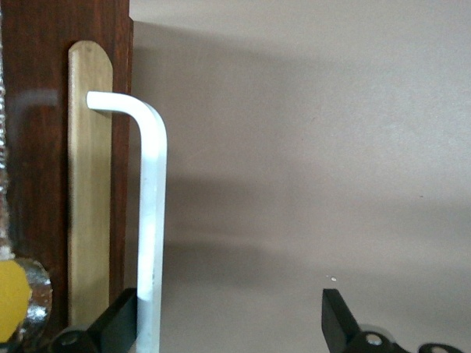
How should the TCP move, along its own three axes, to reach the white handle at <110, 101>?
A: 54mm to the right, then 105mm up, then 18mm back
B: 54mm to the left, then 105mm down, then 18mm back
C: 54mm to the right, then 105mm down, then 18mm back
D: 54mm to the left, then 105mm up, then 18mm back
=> D
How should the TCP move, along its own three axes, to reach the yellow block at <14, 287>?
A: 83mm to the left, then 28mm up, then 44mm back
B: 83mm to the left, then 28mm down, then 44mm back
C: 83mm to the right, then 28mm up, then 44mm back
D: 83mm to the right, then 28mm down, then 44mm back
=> A
